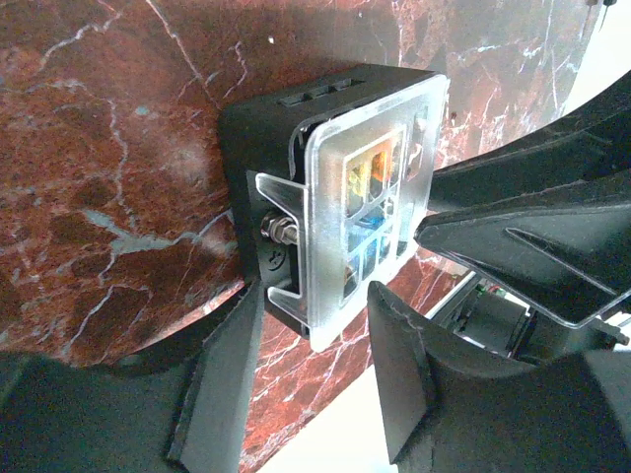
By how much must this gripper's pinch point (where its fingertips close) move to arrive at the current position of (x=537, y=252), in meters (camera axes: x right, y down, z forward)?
(0.095, -0.012, 0.005)

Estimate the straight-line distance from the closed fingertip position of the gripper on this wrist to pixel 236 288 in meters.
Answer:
0.027

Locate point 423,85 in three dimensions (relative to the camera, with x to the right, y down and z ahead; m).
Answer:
(0.038, -0.054, 0.137)

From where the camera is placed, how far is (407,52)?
7.36 inches

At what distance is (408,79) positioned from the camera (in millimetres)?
140

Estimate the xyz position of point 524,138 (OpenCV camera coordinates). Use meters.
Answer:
(0.092, -0.044, 0.171)

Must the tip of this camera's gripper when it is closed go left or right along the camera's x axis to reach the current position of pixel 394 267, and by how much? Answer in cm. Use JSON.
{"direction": "right", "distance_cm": 4.1}

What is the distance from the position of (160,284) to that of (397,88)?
0.102m

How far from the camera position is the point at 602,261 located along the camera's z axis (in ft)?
0.494

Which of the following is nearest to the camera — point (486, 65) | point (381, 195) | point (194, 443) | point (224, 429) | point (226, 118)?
point (194, 443)

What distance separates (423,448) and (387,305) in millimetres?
45

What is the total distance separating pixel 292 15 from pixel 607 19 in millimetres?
574

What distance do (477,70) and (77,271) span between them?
0.263m

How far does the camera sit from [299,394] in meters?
0.232

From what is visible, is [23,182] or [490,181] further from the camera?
[490,181]

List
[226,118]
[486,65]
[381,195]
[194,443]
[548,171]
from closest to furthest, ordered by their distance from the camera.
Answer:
[194,443] → [226,118] → [381,195] → [548,171] → [486,65]

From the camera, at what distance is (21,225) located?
89 mm

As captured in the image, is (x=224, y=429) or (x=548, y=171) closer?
(x=224, y=429)

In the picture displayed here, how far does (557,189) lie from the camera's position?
144 mm

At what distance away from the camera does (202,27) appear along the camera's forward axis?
0.344 feet

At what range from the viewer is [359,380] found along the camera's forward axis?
0.303m

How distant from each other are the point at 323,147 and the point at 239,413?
0.077 metres

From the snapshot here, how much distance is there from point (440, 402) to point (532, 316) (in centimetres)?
40.4

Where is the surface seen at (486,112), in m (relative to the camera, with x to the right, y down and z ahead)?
(0.133, -0.098, 0.301)

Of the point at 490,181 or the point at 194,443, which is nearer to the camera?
the point at 194,443

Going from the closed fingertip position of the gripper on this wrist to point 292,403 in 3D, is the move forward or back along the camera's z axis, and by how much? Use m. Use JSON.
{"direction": "forward", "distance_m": 0.080}

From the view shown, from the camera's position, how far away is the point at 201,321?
3.97 inches
